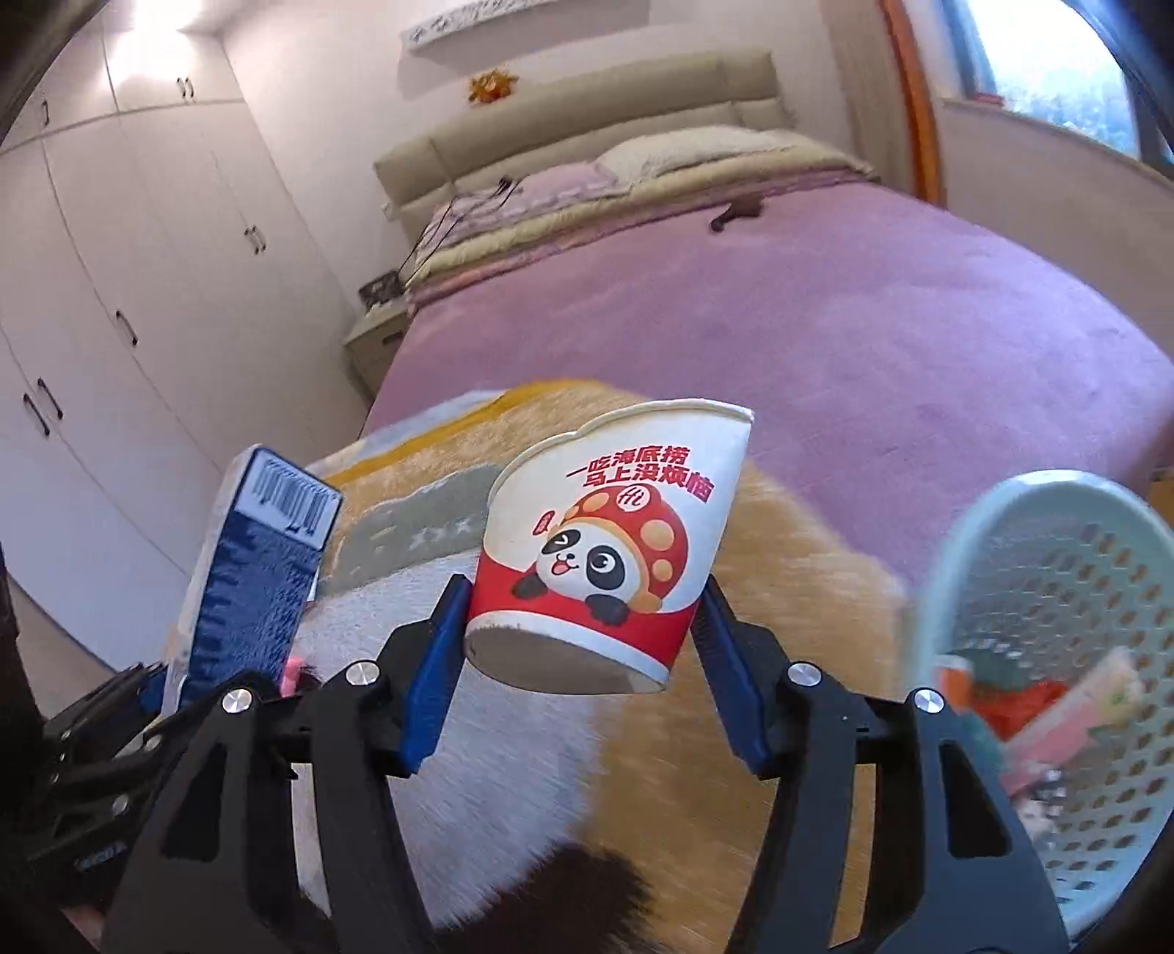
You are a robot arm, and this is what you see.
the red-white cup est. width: 5.8 cm
